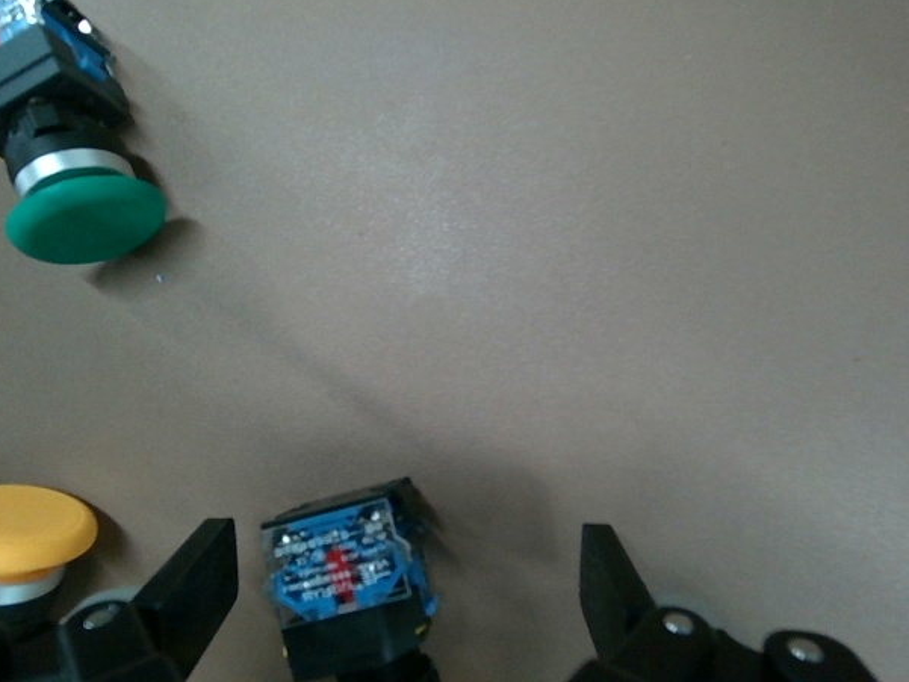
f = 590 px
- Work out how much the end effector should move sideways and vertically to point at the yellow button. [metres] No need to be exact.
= left: 0.10 and up: 0.01
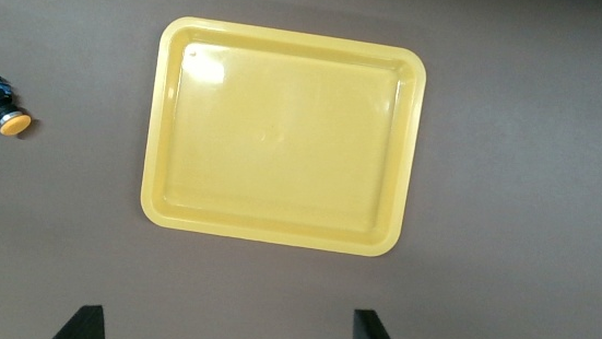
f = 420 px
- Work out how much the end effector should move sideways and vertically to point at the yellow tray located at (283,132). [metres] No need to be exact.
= right: 0.04 and up: 0.05
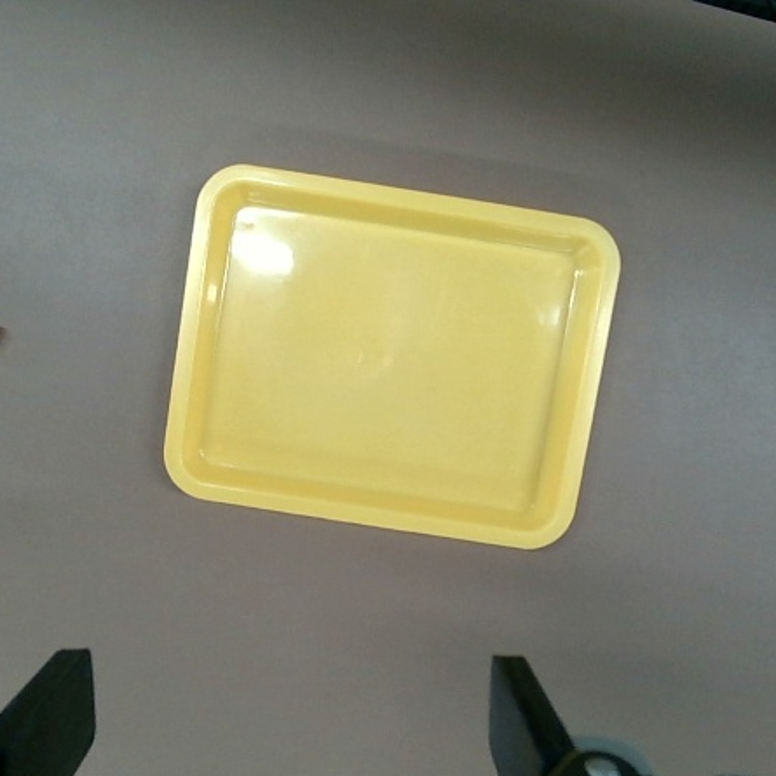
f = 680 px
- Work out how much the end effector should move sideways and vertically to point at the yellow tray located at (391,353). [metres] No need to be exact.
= right: 0.06 and up: 0.07
